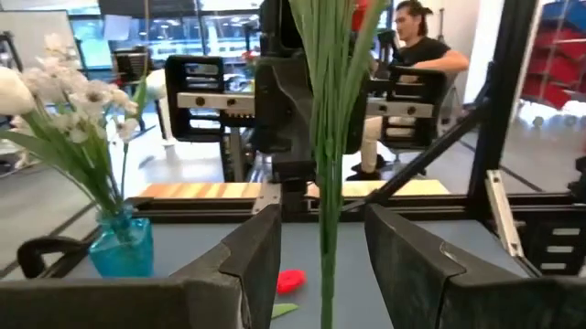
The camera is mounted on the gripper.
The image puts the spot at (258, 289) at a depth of 0.2 ft.
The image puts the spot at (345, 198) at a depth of 2.1 ft.
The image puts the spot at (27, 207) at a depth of 7.5 ft.
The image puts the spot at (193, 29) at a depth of 13.7 ft.
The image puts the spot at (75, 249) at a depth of 1.6 ft.
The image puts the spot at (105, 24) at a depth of 13.7 ft.
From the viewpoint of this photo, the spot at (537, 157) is 10.1 ft away.
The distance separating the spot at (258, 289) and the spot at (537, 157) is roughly 13.0 ft.
